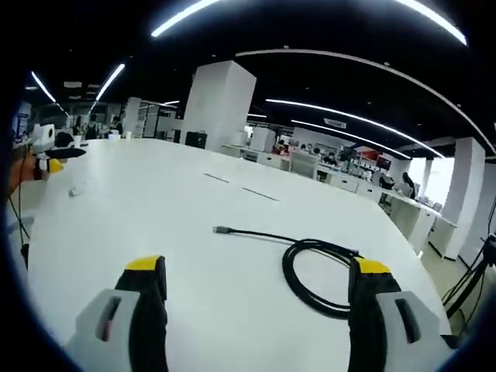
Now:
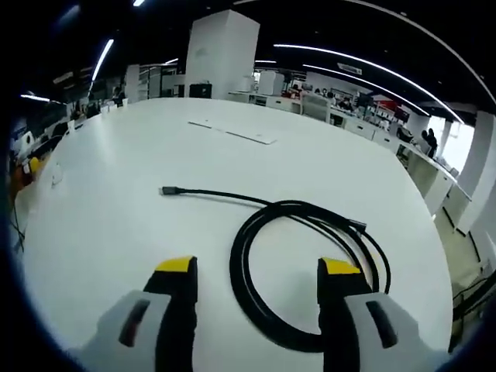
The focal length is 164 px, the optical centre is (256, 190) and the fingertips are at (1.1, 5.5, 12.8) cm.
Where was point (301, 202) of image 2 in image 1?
[317, 240]
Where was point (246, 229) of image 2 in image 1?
[288, 255]
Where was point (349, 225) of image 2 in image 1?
[349, 253]
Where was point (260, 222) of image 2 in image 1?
[294, 252]
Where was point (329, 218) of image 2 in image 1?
[338, 250]
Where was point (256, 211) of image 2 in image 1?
[290, 246]
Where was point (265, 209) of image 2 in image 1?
[295, 244]
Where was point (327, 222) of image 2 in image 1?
[337, 253]
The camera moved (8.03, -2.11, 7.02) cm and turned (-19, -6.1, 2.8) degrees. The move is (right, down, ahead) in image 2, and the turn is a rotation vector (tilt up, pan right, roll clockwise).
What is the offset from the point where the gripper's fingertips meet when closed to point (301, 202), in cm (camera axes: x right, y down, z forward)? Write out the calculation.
In image 1: (317, 240)
Lens distortion: too large to triangulate
Depth ~ 19.1 cm
Right of the camera ~ 5.4 cm
Down from the camera ~ 1.5 cm
From the fingertips = (right, down, depth) - fingertips = (5.4, 1.5, 19.1) - (1.1, 5.5, 12.8) = (4.3, -4.0, 6.3) cm
Would closing now pinch that exact spot? no
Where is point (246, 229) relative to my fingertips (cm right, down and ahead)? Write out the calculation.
In image 1: (288, 255)
Lens distortion: small
Without the rotation = (288, 255) rotated by (19, 6.1, -2.8) degrees = (306, 196)
Parallax in x = 306 - 246 = 60 px
Pixels from centre = 306 - 256 = 50 px
Depth = (focal length * move right - pixels from centre * move ahead) / parallax = (164 * 8.03 - 50 * 7.02) / 60 = (1316.92 - 351) / 60 = 965.92 / 60 = 16.1 cm
Right of the camera ~ -1.0 cm
Down from the camera ~ 4.0 cm
From the fingertips = (right, down, depth) - fingertips = (-1.0, 4.0, 16.1) - (1.1, 5.5, 12.8) = (-2.1, -1.5, 3.3) cm
Would closing now pinch that exact spot? no
